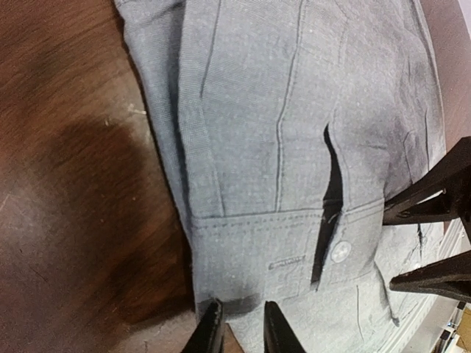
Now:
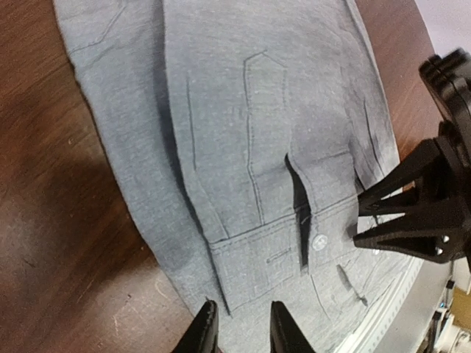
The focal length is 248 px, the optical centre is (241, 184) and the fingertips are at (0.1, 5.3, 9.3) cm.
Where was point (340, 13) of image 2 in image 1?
[406, 13]
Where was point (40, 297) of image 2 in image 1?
[54, 314]
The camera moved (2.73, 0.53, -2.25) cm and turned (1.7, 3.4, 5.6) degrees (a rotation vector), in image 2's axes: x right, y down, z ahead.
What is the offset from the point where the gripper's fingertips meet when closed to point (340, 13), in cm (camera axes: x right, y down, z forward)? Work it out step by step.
In image 1: (406, 13)
Lens distortion: too large to triangulate
Estimated depth ≈ 17.1 cm
Right of the camera ≈ 8.7 cm
Down from the camera ≈ -15.0 cm
From the fingertips = (right, down, depth) − fingertips = (8.7, -15.0, 17.1) − (0.1, 5.3, 9.3) = (8.6, -20.3, 7.8) cm
Between the fingers? no
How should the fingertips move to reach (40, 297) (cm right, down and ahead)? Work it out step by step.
In image 1: (54, 314)
Lens distortion: too large to triangulate
Estimated depth ≈ 8.7 cm
Right of the camera ≈ -10.1 cm
Down from the camera ≈ 5.7 cm
From the fingertips = (right, down, depth) − fingertips = (-10.1, 5.7, 8.7) − (0.1, 5.3, 9.3) = (-10.2, 0.4, -0.6) cm
Between the fingers? no
